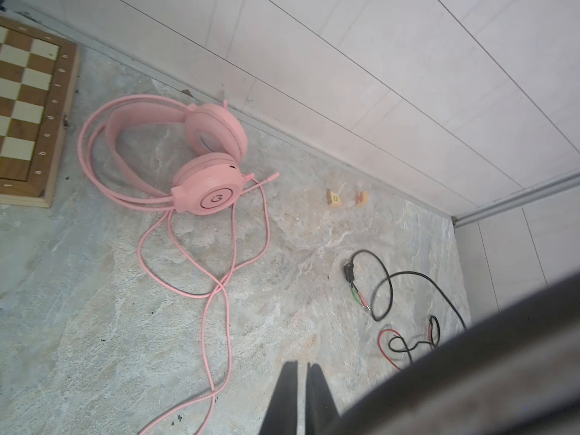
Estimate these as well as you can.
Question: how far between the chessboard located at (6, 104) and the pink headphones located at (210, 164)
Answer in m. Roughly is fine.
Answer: In the real scene, the chessboard located at (6, 104) and the pink headphones located at (210, 164) are separated by 0.25 metres, point to point.

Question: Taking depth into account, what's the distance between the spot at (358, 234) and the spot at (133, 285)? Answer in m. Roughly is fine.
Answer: The distance of the spot at (358, 234) from the spot at (133, 285) is about 0.45 metres.

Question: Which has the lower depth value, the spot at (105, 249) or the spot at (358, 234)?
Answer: Checking the spot at (105, 249) against the spot at (358, 234), the one with less depth is the spot at (105, 249).

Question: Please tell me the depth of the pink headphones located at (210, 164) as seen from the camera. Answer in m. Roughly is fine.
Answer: The distance between the lens and the pink headphones located at (210, 164) is 0.36 metres.

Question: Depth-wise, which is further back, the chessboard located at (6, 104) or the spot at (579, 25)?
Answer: Of the chessboard located at (6, 104) and the spot at (579, 25), the more remote from the camera is the spot at (579, 25).

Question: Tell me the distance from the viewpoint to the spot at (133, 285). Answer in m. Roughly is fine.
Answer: The spot at (133, 285) lies at roughly 0.35 metres from the camera.

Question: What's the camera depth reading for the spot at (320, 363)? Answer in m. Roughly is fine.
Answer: The photo places the spot at (320, 363) at a depth of 0.44 metres.

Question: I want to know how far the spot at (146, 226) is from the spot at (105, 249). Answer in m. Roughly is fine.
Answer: The distance separating the spot at (146, 226) and the spot at (105, 249) is roughly 0.06 metres.

